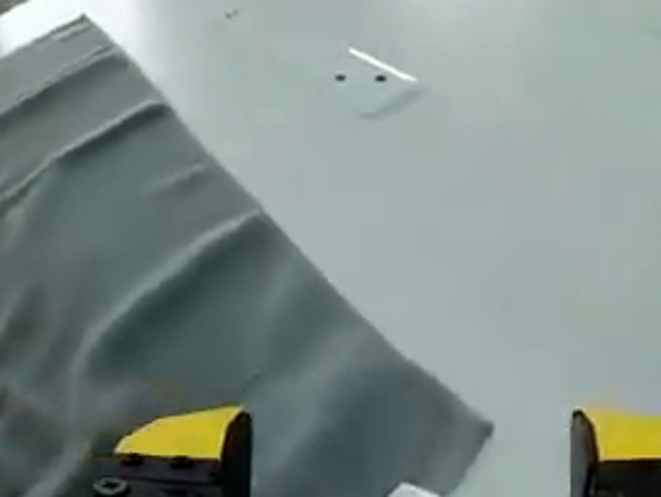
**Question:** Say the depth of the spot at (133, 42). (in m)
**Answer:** The spot at (133, 42) sits about 0.51 m away.

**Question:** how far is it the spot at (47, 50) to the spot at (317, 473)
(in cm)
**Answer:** roughly 59 cm

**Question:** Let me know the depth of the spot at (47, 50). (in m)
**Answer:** Depth: 0.55 m.

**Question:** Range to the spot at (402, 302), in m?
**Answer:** I'd estimate 0.26 m.

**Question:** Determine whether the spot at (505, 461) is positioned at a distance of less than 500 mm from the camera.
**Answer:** yes

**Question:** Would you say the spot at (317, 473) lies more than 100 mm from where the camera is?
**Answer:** yes

